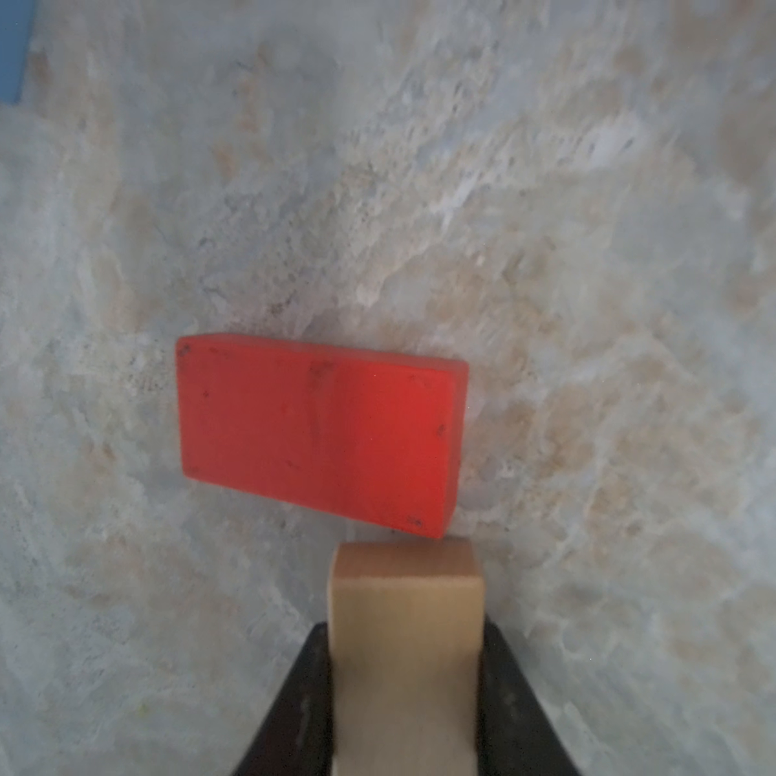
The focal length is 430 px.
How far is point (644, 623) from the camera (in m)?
0.09
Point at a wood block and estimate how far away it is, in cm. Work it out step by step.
Location: (409, 588)
Edge pixels: (331, 657), (478, 657)
Size in the image = 478 - 331 = 147 px
True size ≈ 2.8 cm
Depth = focal length * true size / size in the image = 430 * 2.8 / 147 = 8.2 cm
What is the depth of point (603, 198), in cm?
7.5
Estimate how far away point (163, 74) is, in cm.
9.8
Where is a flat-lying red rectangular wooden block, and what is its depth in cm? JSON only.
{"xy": [332, 429], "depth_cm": 8.3}
